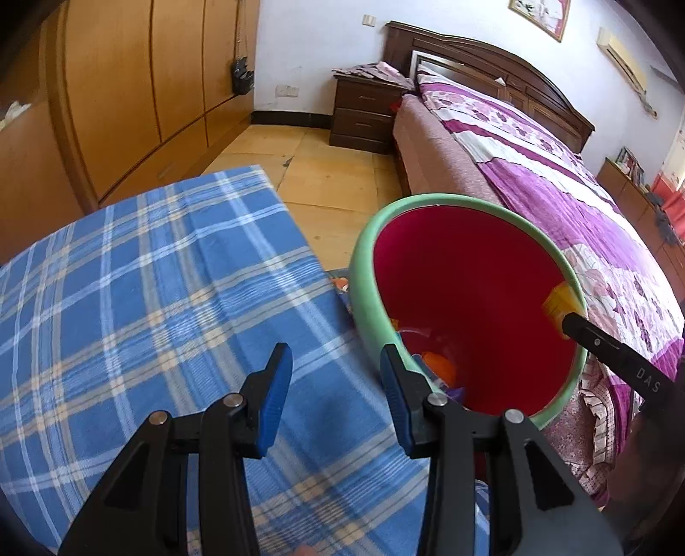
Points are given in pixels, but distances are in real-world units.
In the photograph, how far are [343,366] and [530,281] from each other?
0.246 m

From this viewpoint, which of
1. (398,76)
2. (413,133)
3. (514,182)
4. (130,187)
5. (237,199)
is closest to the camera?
(237,199)

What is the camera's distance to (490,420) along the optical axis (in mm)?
68

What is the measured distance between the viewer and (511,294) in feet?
0.917

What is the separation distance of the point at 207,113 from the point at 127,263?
1313 mm

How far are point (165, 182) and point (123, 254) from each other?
968 millimetres

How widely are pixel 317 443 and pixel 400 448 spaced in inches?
1.95

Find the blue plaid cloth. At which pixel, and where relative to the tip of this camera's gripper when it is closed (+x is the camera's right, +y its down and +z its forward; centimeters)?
(141, 300), offset (-15.6, -2.1, 3.5)

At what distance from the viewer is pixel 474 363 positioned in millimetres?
347

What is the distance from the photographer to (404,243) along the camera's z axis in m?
0.276

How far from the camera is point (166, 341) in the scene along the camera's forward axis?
0.151 meters

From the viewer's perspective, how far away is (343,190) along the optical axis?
1.290 m

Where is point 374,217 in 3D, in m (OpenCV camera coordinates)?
(0.029, -0.055, 0.214)

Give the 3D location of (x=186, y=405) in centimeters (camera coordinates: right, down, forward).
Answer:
(-9.3, 7.5, 12.9)

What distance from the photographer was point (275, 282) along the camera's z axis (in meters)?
0.196

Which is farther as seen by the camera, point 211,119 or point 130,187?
point 211,119

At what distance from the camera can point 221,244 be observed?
21.1cm

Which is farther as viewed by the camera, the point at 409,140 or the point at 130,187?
the point at 409,140
